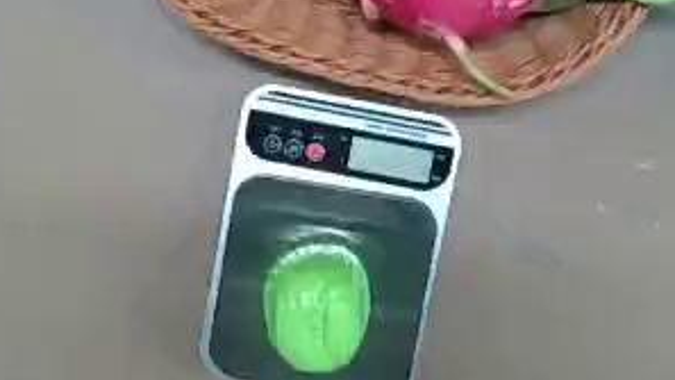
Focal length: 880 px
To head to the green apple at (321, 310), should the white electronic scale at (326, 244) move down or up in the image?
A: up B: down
B
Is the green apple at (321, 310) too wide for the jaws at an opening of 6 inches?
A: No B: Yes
A
